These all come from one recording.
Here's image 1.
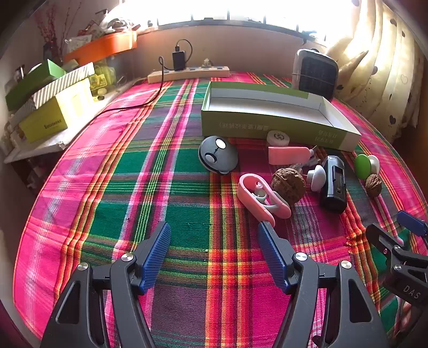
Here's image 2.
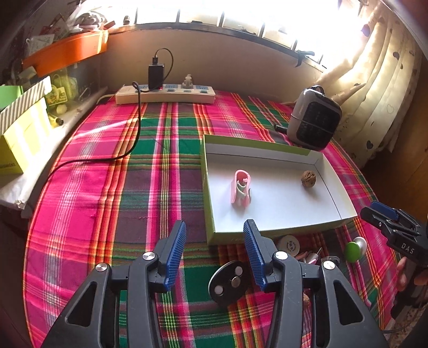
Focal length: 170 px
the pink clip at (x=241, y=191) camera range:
8.1 inches.
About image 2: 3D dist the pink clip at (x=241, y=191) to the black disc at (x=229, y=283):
4.5 inches.
